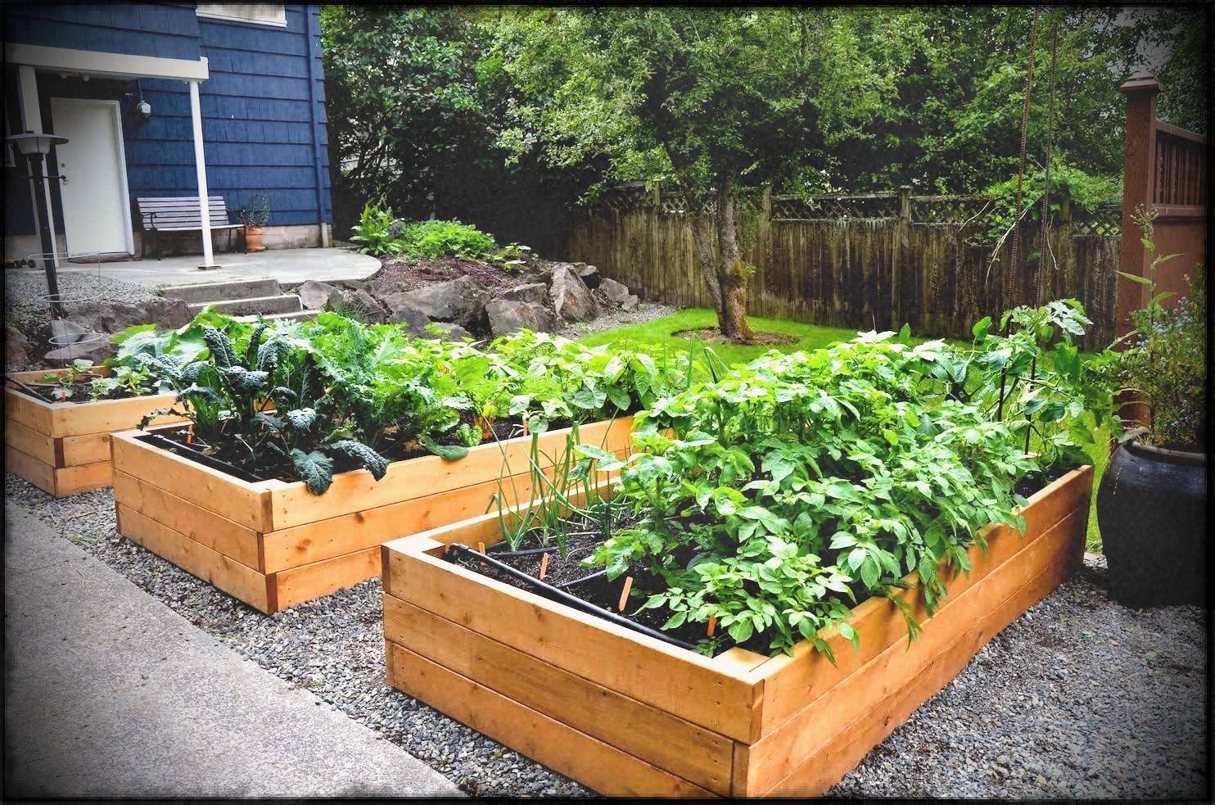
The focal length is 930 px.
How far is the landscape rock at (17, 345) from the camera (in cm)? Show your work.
Endpoints: (12, 326), (12, 370)
Physical size ≈ 27.9 cm
Size in pixels = 370 - 326 = 44 px
Depth = focal length · physical size / size in pixels = 930 · 27.9 / 44 = 589.7 cm
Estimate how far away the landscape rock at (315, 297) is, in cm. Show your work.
Endpoints: (298, 290), (336, 290)
Physical size ≈ 32.4 cm
Size in pixels = 336 - 298 = 38 px
Depth = focal length · physical size / size in pixels = 930 · 32.4 / 38 = 792.9 cm
